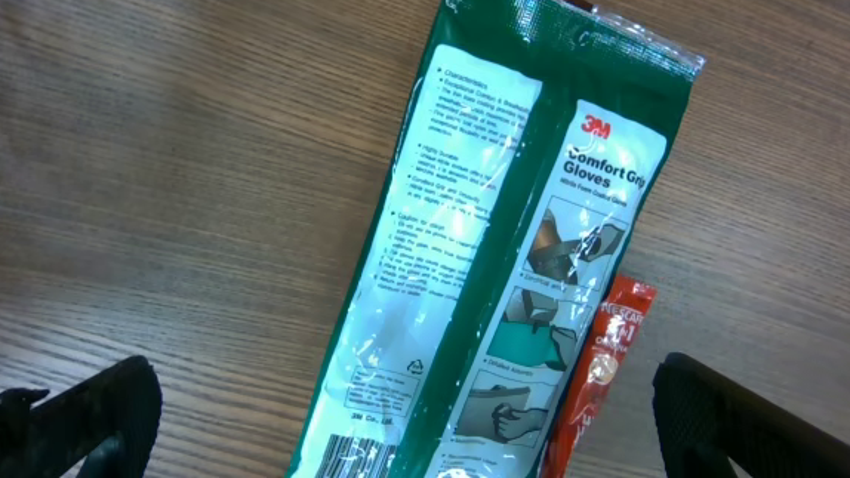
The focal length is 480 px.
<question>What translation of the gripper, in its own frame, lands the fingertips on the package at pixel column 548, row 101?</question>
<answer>Right: 6.6 centimeters, then up: 2.1 centimeters, then forward: 15.3 centimeters.</answer>
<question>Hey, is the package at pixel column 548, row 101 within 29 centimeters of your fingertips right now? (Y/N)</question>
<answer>Y.</answer>
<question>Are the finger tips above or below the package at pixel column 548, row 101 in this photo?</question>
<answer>Below.</answer>
